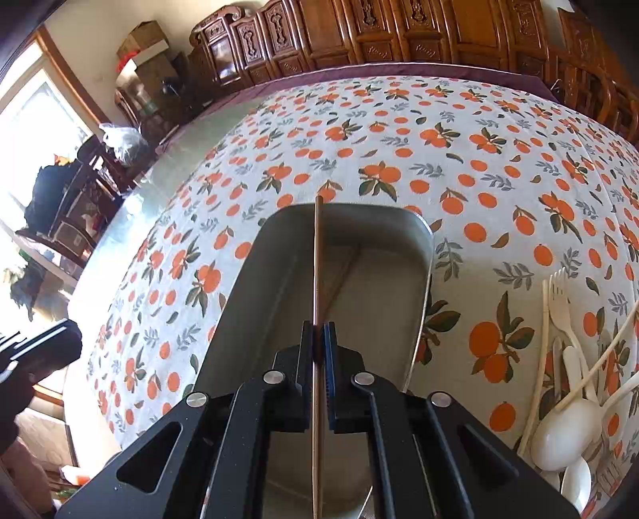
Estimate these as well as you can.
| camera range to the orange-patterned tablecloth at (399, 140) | 0.272 metres. |
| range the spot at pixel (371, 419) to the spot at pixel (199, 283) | 0.247 metres. |
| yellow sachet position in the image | No yellow sachet visible. |
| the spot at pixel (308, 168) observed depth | 0.296 metres. |
